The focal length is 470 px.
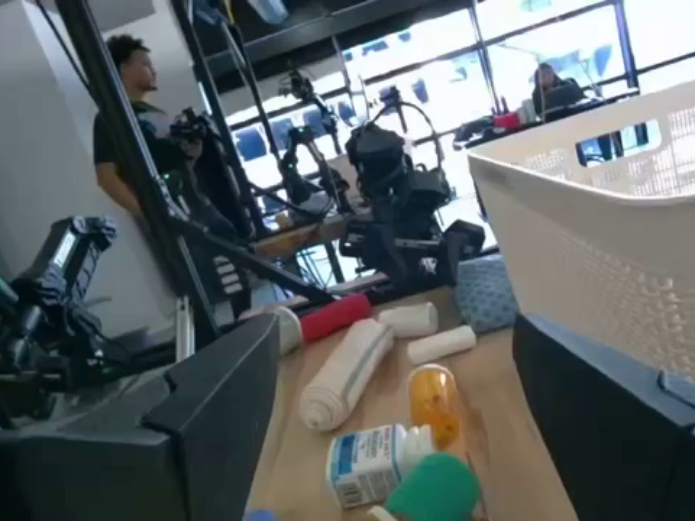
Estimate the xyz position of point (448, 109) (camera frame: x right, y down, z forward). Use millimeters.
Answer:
(708, -1063, 3298)

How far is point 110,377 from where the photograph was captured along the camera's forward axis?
84.8 centimetres

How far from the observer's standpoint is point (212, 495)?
70mm

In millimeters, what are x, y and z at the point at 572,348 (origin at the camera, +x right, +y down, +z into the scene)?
(41, 16, 84)

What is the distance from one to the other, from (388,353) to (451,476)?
308mm

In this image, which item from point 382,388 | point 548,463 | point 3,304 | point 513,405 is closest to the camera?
point 548,463

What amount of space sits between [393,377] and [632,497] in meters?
0.480

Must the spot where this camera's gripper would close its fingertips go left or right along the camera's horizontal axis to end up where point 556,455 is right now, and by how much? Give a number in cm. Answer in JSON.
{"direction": "right", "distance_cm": 2.6}

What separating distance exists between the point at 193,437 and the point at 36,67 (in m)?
4.236

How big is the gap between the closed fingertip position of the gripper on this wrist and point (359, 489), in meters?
0.272

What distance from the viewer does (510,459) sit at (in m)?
0.354

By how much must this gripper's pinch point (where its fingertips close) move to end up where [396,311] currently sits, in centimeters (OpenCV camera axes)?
(5.2, 5.1, 53.3)

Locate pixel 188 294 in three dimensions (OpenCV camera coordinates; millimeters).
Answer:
(-270, 58, 817)

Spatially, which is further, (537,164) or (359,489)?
(537,164)

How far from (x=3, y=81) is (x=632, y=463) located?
4.357m

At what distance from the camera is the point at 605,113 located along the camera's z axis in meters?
0.447

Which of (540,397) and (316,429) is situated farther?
(316,429)

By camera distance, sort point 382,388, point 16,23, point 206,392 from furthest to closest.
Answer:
point 16,23 → point 382,388 → point 206,392

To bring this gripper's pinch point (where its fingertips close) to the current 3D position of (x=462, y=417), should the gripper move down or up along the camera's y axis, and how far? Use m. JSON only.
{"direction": "down", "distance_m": 0.123}

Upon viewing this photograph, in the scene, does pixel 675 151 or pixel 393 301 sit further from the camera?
pixel 393 301

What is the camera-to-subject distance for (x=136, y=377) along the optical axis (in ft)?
2.818

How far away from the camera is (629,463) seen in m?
0.068

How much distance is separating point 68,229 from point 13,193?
3.408 m

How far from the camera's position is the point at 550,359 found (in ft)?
0.293

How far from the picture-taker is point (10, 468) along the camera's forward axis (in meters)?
0.036

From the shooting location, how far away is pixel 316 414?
0.476 metres

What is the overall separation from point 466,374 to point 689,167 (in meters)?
0.303
